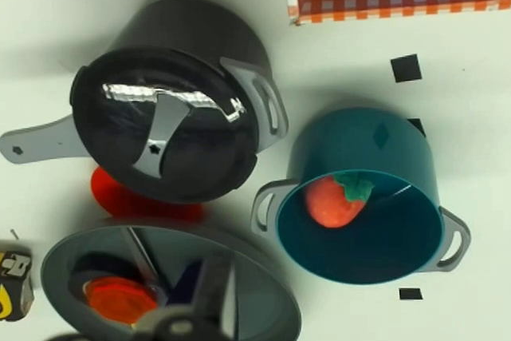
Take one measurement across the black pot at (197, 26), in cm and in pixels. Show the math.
Physical size ≈ 11.0 cm
Edge pixels: (97, 59), (221, 196)
Size in pixels = sqrt((221 - 97)^2 + (196 - 59)^2) = 185 px
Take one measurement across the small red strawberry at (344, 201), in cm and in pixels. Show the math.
Physical size ≈ 4.7 cm
Edge pixels: (304, 201), (367, 201)
Size in pixels = 367 - 304 = 63 px
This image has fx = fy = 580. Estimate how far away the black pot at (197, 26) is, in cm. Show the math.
Depth = focal length * physical size / size in pixels = 580 * 11.0 / 185 = 34.5 cm
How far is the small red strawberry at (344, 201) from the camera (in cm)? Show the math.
Depth = focal length * physical size / size in pixels = 580 * 4.7 / 63 = 43.3 cm
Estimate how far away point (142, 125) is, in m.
0.342
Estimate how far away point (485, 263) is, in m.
0.526
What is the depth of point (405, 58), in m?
0.395
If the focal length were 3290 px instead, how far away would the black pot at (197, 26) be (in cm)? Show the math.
Depth = focal length * physical size / size in pixels = 3290 * 11.0 / 185 = 195.6 cm
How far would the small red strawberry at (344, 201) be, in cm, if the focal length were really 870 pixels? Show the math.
Depth = focal length * physical size / size in pixels = 870 * 4.7 / 63 = 64.9 cm
